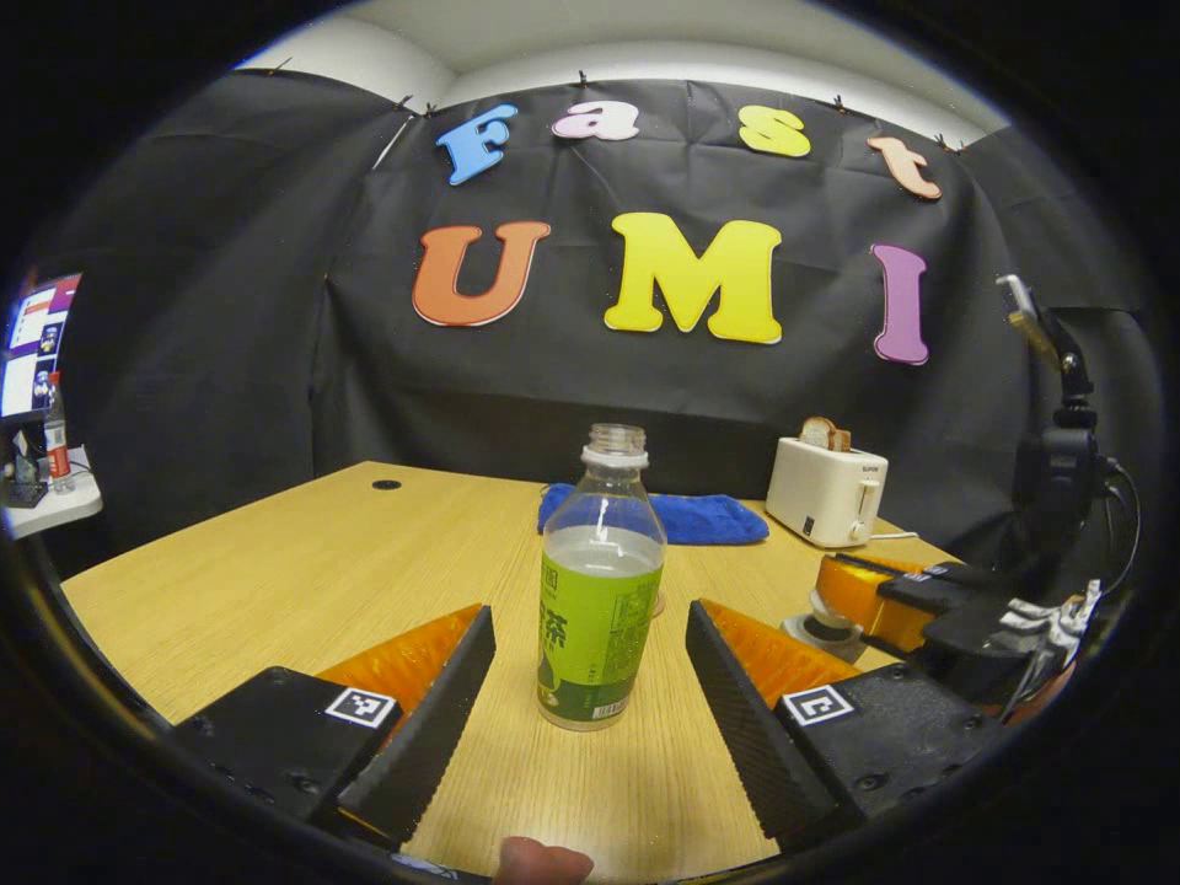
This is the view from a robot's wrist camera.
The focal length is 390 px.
Input: If the fingers spread to 30 mm, is the bottle at (602, 561) too wide for them?
A: Yes
B: No
Output: A
Input: Choose farther or closer: relative to the camera, which way must the bottle at (602, 561) move to reach the blue cloth at (706, 520)?
A: farther
B: closer
Output: A
